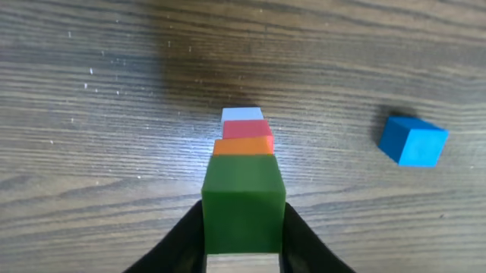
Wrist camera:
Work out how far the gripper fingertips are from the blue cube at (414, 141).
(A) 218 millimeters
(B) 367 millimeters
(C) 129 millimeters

C

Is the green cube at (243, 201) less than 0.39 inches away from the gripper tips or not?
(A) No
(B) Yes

A

